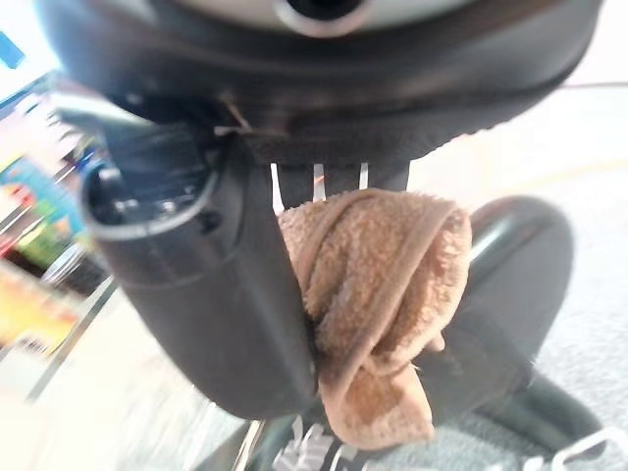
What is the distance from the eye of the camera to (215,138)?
0.057 metres

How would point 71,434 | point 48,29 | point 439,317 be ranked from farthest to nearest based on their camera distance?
point 71,434 > point 439,317 > point 48,29

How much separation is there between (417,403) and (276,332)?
48mm

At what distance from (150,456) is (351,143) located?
260 mm

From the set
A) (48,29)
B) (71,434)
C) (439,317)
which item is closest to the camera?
(48,29)

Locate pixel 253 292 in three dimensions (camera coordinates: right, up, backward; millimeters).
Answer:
(-13, -10, -63)

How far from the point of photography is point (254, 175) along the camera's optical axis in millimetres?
62

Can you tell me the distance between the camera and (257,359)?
67 mm

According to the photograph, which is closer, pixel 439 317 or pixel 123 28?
pixel 123 28

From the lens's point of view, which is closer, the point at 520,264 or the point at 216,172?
the point at 216,172

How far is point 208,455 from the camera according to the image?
0.580 feet

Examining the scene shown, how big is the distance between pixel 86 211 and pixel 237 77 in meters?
0.036

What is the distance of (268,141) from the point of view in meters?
0.061

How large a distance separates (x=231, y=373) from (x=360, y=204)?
0.050 meters

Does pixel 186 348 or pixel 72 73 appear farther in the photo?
pixel 186 348

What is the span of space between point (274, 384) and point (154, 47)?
67 mm

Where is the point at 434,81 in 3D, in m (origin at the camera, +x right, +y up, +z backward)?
(0.020, 0.027, -0.049)

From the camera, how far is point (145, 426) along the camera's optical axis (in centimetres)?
23.7

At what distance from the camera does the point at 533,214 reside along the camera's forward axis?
15.1cm

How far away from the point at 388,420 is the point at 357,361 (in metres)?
0.030

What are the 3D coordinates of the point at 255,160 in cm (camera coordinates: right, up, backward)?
(-1.2, 1.8, -6.4)

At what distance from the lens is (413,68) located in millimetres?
47

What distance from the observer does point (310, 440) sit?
13.4 centimetres
